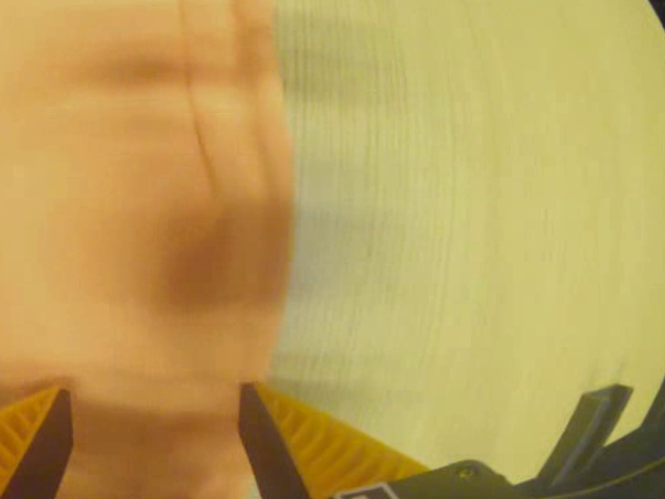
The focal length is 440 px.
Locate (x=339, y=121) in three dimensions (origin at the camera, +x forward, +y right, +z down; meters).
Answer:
(0.153, 0.005, -0.051)

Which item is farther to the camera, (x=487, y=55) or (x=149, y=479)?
(x=487, y=55)

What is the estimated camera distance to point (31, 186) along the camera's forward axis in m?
0.116

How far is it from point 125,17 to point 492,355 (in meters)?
0.205

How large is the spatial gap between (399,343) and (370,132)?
0.280 ft

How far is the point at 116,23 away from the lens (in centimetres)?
12.5

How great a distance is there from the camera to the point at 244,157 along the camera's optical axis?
13.7cm

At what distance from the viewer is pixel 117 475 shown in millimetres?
126

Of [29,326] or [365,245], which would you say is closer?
[29,326]

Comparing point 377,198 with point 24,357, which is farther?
point 377,198

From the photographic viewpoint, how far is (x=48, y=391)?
111 millimetres

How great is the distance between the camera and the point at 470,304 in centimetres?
16.9

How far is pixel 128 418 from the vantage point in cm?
12.7

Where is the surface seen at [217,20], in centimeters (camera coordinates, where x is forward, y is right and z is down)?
(13.6, -3.3, -9.4)

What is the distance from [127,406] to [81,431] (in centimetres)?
2.2

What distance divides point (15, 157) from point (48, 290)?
0.176 feet

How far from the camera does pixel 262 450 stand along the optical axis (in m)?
0.117

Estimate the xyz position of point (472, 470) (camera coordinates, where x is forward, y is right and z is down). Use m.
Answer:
(0.091, 0.041, 0.057)

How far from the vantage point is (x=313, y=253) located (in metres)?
0.148

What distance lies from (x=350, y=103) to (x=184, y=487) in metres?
0.170

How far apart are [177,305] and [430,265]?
0.303ft
